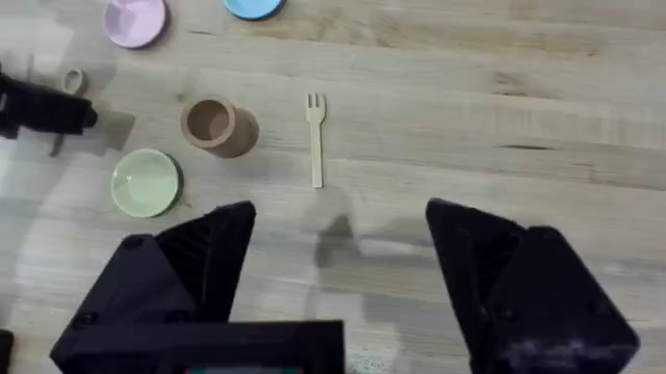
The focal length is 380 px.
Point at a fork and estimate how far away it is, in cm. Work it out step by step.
Location: (316, 151)
Opposite edges: (315, 92), (315, 187)
Span in pixels = 187 - 92 = 95 px
Real span ~ 11.1 cm
Distance = focal length * real span / span in pixels = 380 * 11.1 / 95 = 44.4 cm
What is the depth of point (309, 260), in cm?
42.3
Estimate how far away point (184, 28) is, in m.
0.47
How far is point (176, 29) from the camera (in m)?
0.47
